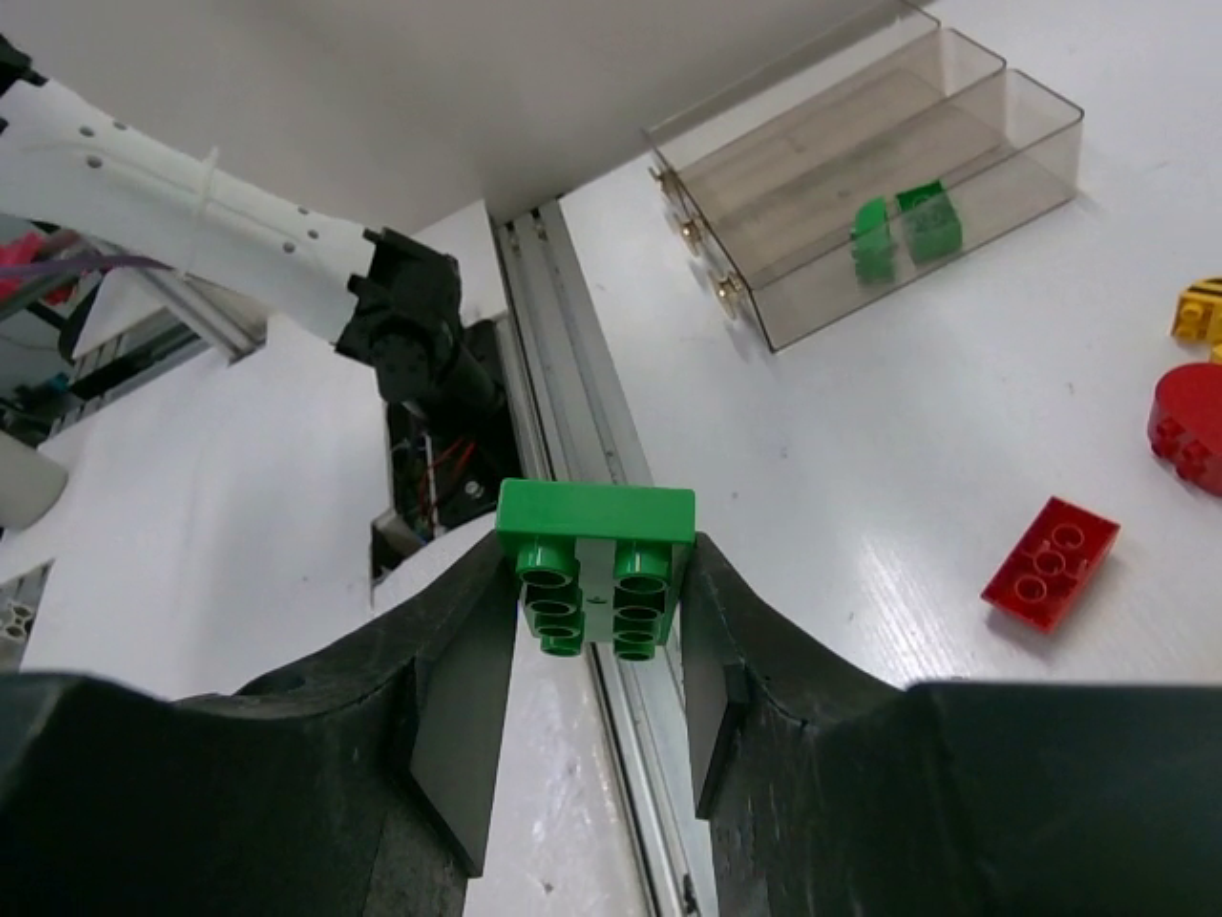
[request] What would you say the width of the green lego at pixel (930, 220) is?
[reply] My estimate is 3.3 cm.
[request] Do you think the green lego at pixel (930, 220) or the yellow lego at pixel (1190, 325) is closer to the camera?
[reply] It looks like the yellow lego is nearer.
